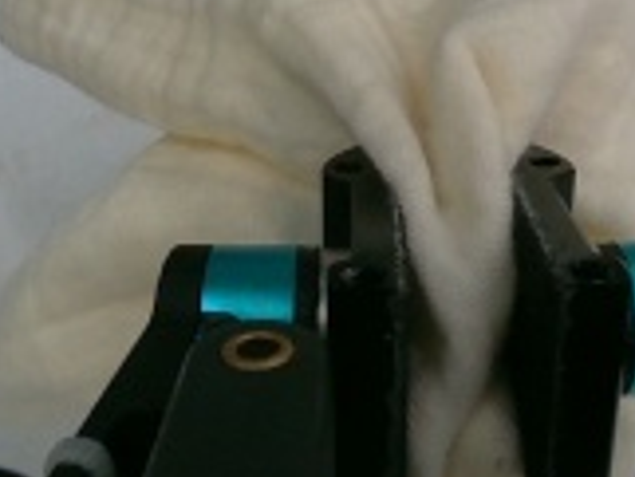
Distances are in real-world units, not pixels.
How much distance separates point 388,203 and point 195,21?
0.200 feet

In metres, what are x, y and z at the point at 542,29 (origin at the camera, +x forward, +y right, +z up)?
(0.111, 0.030, 0.028)

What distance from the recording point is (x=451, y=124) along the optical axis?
0.335 ft

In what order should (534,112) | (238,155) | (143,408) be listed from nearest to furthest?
(143,408) < (534,112) < (238,155)

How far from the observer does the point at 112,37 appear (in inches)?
6.19

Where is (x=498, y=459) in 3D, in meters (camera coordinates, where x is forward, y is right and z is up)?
(0.096, 0.020, -0.024)

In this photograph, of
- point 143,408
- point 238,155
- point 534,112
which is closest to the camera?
point 143,408

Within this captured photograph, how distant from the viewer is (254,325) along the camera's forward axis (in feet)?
0.242

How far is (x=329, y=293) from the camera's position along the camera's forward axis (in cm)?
8.1

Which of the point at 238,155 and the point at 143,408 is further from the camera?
the point at 238,155

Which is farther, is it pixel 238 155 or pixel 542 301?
pixel 238 155

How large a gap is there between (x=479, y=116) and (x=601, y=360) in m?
0.034

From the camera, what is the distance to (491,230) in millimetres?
95

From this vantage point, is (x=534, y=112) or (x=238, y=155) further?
(x=238, y=155)

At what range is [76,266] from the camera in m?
0.158

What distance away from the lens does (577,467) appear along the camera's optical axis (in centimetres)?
8.3

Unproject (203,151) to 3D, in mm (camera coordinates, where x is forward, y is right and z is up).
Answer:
(152, -20, 16)

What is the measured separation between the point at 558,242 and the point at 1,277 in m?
0.194

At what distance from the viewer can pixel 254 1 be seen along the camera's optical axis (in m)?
0.126

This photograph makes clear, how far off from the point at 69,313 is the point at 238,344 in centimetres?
10.2

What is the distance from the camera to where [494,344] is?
96 millimetres
